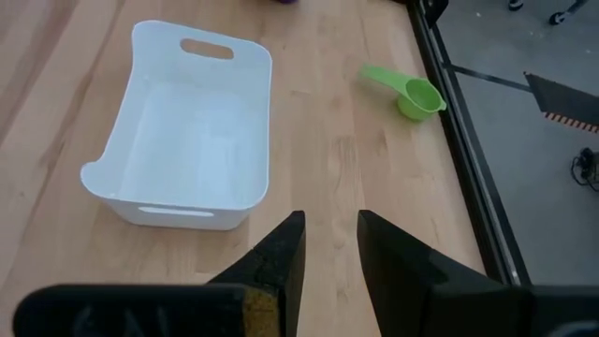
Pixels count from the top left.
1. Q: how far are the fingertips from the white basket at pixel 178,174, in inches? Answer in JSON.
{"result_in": 9.8}
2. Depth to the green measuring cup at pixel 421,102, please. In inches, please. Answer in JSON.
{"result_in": 18.4}
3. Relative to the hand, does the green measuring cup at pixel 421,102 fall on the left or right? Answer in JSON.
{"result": "right"}
